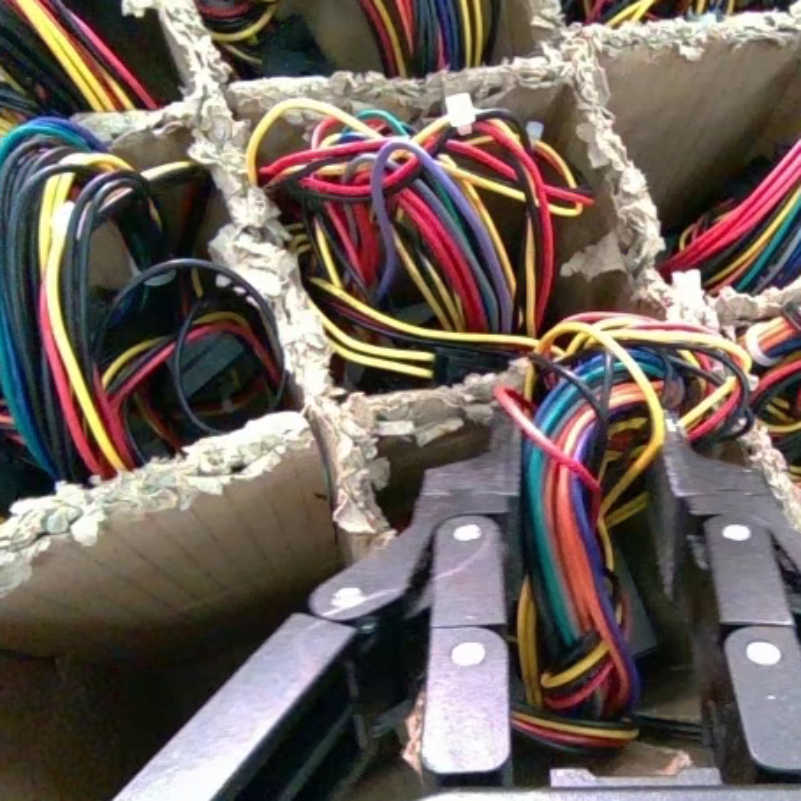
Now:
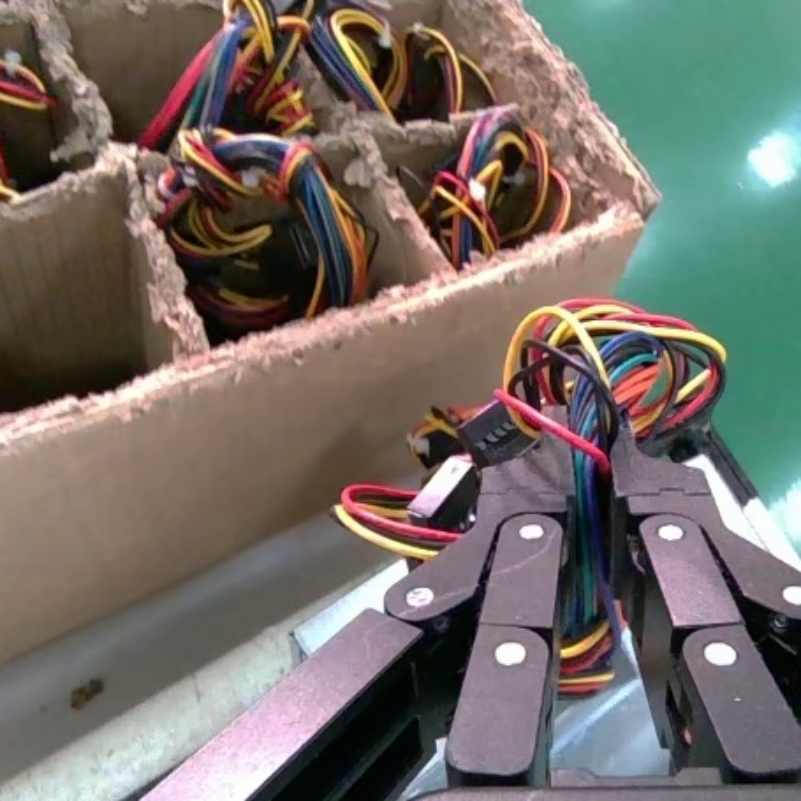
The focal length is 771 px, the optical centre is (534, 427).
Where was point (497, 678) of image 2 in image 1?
on the gripper
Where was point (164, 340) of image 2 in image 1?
hidden
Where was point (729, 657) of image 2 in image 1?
on the gripper
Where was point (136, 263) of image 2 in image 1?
hidden
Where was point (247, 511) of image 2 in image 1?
hidden
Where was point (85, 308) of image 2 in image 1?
hidden
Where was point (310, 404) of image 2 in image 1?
out of view
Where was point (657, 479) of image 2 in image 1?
moved
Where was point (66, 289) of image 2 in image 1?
hidden
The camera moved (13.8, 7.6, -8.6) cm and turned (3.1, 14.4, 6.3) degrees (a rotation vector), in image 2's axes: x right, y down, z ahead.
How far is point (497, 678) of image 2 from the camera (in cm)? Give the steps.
Same point in image 1: it moves with the camera, so can't triangulate
Estimated depth ≈ 8.6 cm
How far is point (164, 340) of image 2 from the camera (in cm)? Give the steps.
Same point in image 1: hidden, so can't triangulate
Estimated depth ≈ 27.2 cm
